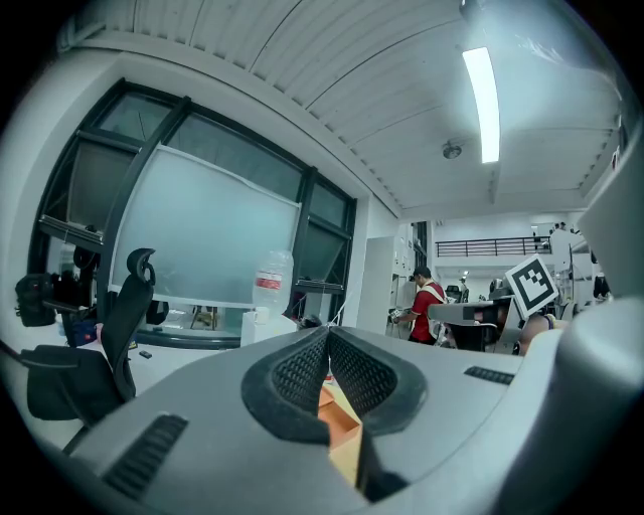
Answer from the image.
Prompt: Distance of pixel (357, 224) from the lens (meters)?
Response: I'd estimate 2.271m.

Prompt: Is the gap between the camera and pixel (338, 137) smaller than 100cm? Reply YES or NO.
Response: NO

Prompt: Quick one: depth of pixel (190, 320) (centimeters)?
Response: Close to 114.3cm.

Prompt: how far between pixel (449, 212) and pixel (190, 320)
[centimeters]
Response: They're about 409.1cm apart.

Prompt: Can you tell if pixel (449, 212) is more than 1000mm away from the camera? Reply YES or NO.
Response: YES

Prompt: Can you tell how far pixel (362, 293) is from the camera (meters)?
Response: That's 1.961m.

